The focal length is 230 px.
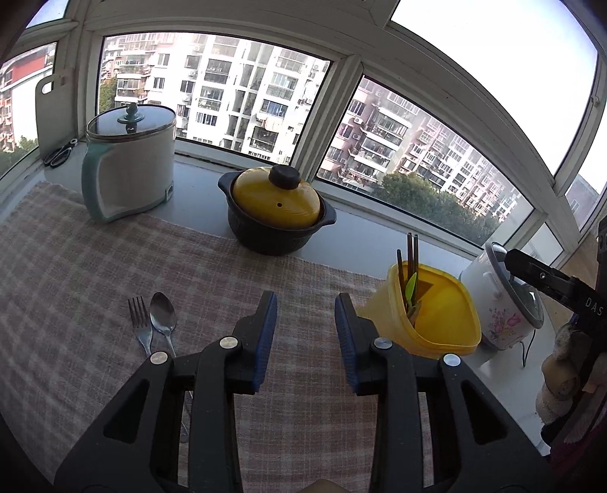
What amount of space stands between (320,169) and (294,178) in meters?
0.243

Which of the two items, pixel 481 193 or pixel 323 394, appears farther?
pixel 481 193

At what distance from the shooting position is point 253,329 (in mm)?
90

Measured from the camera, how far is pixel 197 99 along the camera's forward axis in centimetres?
43.6

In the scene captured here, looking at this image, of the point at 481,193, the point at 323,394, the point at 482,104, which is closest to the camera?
the point at 323,394

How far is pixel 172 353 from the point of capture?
0.701 ft

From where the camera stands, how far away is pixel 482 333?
0.377 m

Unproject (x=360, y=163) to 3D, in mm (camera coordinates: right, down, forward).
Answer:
(139, -188, 548)

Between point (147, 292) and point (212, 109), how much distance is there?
16.82 inches

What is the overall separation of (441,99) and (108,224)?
2.178 feet

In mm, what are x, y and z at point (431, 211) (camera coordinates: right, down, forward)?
(386, -84, 635)

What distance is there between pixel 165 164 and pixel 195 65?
27.0 centimetres

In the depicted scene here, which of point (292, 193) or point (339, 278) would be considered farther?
point (339, 278)

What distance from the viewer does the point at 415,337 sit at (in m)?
0.180

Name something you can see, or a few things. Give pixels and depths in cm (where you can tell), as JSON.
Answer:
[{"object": "checked cloth", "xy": [68, 266]}, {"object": "fork", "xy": [139, 322], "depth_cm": 21.9}, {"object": "white kettle", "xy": [129, 171], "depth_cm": 26.4}, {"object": "yellow-lidded pot", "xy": [279, 211], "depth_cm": 32.5}]

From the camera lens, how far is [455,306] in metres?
0.268

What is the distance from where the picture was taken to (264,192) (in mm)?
330

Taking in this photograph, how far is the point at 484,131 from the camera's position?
381mm
